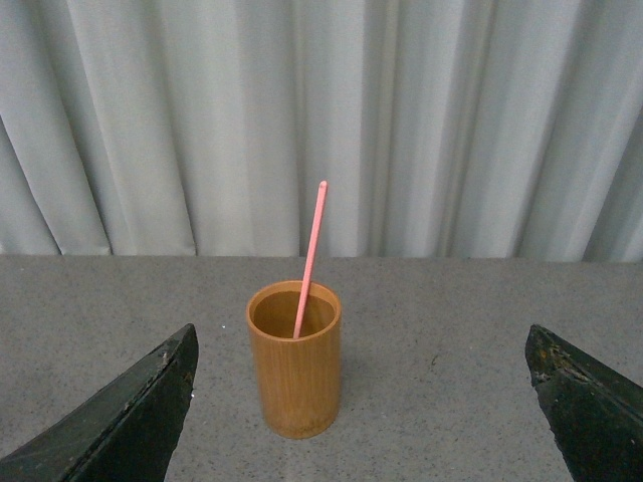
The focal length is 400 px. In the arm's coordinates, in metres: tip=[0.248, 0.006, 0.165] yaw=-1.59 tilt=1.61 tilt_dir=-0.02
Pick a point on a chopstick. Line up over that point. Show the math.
Chopstick: at (308, 259)
Spot straight below the gripper: below the picture
Gap right in the picture: about -0.025 m
Gap up in the picture: about 0.242 m
Picture right, in the arm's axes = (cos(yaw), sin(yaw)) = (cos(-1.59), sin(-1.59)) = (-0.019, -1.000)
Picture up, in the arm's axes = (-sin(yaw), cos(yaw)) = (1.000, -0.019)
Move = gap right * picture right + gap up * picture up = -0.025 * (-0.019, -1.000) + 0.242 * (1.000, -0.019) = (0.242, 0.020) m
Goal = tip + move = (0.248, 0.006) + (0.242, 0.020) = (0.490, 0.026) m
Length of the move = sqrt(0.242^2 + 0.020^2) = 0.243 m
Lined up before the move (within 0.02 m)? 0.243 >= 0.02, so no
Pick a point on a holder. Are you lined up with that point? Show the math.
Holder: at (293, 357)
Spot straight below the gripper: below the picture
Gap right in the picture: about -0.036 m
Gap up in the picture: about 0.164 m
Picture right, in the arm's axes = (cos(yaw), sin(yaw)) = (cos(-1.59), sin(-1.59)) = (-0.019, -1.000)
Picture up, in the arm's axes = (-sin(yaw), cos(yaw)) = (1.000, -0.019)
Move = gap right * picture right + gap up * picture up = -0.036 * (-0.019, -1.000) + 0.164 * (1.000, -0.019) = (0.165, 0.033) m
Goal = tip + move = (0.248, 0.006) + (0.165, 0.033) = (0.413, 0.039) m
Length of the move = sqrt(0.165^2 + 0.033^2) = 0.168 m
Lined up (within 0.02 m)? 0.168 >= 0.02, so no
